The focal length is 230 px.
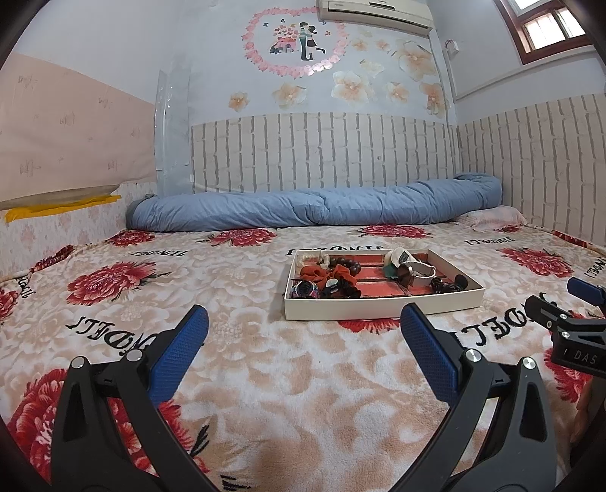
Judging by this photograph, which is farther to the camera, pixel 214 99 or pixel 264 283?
pixel 214 99

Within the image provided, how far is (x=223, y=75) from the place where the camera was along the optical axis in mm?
1192

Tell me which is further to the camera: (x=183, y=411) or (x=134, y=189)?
(x=134, y=189)

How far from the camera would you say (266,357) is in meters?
0.243

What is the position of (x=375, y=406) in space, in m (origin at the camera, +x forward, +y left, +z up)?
(0.161, -0.064, -0.146)

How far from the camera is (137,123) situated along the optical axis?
975 millimetres

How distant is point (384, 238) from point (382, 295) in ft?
1.239

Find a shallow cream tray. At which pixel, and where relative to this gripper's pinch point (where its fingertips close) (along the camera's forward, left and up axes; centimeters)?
(383, 307), offset (17.3, -11.2, -5.8)

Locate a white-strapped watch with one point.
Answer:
(417,271)

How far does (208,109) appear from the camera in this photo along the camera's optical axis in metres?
1.247

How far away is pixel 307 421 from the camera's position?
0.499ft

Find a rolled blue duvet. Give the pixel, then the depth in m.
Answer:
(314, 206), 0.980 m

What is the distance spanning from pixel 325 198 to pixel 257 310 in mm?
761

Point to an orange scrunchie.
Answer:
(326, 273)

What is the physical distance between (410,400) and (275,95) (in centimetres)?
152.7

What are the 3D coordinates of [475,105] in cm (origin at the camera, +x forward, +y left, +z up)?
(101.0, -112.0, 87.9)

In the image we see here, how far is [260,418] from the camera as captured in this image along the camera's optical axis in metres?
0.154

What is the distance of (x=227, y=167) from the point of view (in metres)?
1.344

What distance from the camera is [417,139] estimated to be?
1.310 m

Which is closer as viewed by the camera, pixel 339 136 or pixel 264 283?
pixel 264 283

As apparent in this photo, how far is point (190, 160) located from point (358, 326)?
143.2cm
